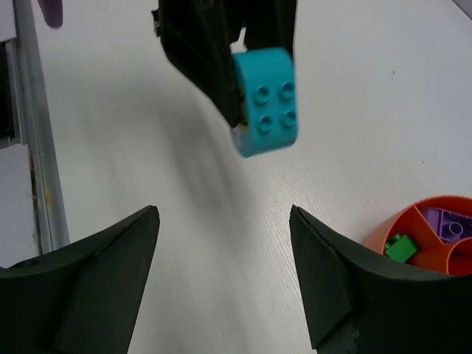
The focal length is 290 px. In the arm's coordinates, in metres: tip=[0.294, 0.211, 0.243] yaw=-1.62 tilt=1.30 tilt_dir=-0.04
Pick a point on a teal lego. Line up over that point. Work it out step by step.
Teal lego: at (264, 70)
Going straight down, the gripper lands at: (240, 267)
Gap right in the picture ≈ 0.022 m
Gap up in the picture ≈ 0.077 m
Picture right, in the arm's axes = (cos(yaw), sin(yaw)) = (cos(-1.62), sin(-1.62)) = (-0.049, -0.999)
Picture up, in the arm's axes = (-sin(yaw), cos(yaw)) = (0.999, -0.049)
Move = gap right × picture right + gap up × picture up = 0.022 × (-0.049, -0.999) + 0.077 × (0.999, -0.049) = (0.076, -0.026) m
Target = tip + move = (0.294, 0.211) + (0.076, -0.026) = (0.370, 0.185) m
Length of the move = √(0.076² + (-0.026)²) = 0.080 m
Already lined up (within 0.02 m)? 0.080 ≥ 0.02, so no
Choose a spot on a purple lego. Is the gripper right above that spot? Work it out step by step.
Purple lego: at (453, 226)
Going straight down, the gripper lands at: (240, 267)
Gap right in the picture ≈ 0.218 m
Gap up in the picture ≈ 0.029 m
Picture right, in the arm's axes = (cos(yaw), sin(yaw)) = (cos(-1.62), sin(-1.62)) = (-0.049, -0.999)
Picture up, in the arm's axes = (-sin(yaw), cos(yaw)) = (0.999, -0.049)
Move = gap right × picture right + gap up × picture up = 0.218 × (-0.049, -0.999) + 0.029 × (0.999, -0.049) = (0.018, -0.219) m
Target = tip + move = (0.294, 0.211) + (0.018, -0.219) = (0.312, -0.008) m
Length of the move = √(0.018² + (-0.219)²) = 0.220 m
Lined up (within 0.02 m)? 0.220 ≥ 0.02, so no
